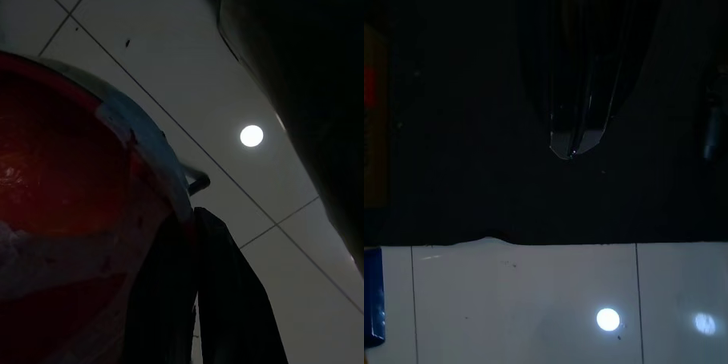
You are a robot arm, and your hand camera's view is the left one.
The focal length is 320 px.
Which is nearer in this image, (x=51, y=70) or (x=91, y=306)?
(x=51, y=70)

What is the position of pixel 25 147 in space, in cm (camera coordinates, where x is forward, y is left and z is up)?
(13.9, 7.0, 1.6)

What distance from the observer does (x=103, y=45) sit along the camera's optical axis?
2.175 ft

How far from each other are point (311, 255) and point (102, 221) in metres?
0.799

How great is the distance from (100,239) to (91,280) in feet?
0.072

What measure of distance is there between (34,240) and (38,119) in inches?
2.67

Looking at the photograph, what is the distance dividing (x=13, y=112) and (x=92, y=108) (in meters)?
0.077

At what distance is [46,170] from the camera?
0.144 metres

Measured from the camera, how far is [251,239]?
84.3 centimetres

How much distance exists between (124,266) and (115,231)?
18 mm

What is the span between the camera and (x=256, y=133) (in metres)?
0.726

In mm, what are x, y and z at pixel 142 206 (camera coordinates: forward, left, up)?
(141, 17, -11)

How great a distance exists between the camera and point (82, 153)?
138 mm

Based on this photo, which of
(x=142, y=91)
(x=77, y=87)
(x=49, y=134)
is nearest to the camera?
(x=77, y=87)

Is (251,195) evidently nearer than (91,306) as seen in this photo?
No

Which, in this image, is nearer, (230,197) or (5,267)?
(5,267)

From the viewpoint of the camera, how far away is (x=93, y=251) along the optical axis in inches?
6.34

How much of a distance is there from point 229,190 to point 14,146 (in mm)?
680

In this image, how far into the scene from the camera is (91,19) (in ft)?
2.110

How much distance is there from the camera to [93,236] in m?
0.161

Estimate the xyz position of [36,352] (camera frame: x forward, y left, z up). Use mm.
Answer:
(143, 67, -78)

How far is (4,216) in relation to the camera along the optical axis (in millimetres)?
161

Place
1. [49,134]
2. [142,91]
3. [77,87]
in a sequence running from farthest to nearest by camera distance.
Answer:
[142,91] → [49,134] → [77,87]
